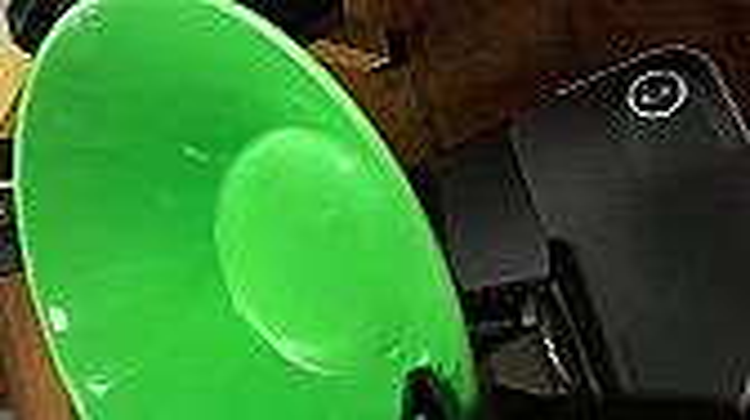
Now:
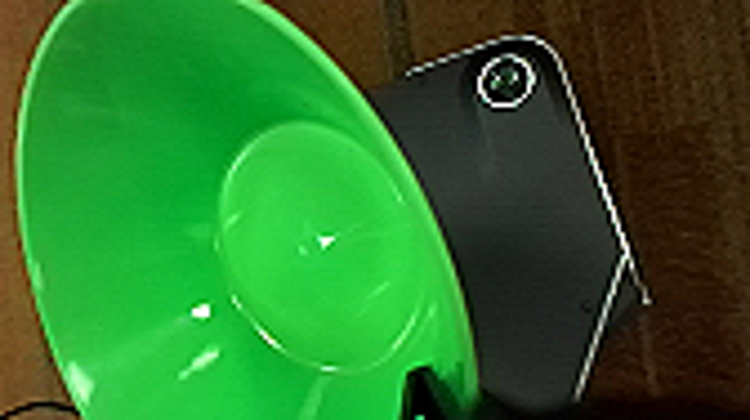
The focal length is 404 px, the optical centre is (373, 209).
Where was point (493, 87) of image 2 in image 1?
[644, 101]
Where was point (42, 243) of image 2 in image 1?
moved
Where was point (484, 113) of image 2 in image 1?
[636, 125]
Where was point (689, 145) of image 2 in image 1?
out of view
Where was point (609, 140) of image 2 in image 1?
out of view
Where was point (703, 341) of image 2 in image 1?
out of view
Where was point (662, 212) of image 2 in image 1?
out of view
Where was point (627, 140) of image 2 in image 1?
out of view
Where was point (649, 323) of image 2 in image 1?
out of view
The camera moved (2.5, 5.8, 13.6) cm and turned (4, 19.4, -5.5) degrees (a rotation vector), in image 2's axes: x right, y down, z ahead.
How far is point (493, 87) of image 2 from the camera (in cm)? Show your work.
Same point in image 1: (644, 101)
Lens distortion: small
With the camera's turn undone = (644, 101) rotated by (-4, -19.4, 5.5) degrees = (481, 160)
Disparity in y = 160 - 87 = 73 px
Pixels from centre = 160 - 209 = -49 px
Depth = (focal length * move down - pixels from centre * move ahead) / disparity = (404 * 5.8 - (-49) * 13.6) / 73 = (2343.2 - (-666.4)) / 73 = 3009.6 / 73 = 41.2 cm
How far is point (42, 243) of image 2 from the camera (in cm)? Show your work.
Same point in image 1: it moved, so can't triangulate
Depth ~ 16.1 cm
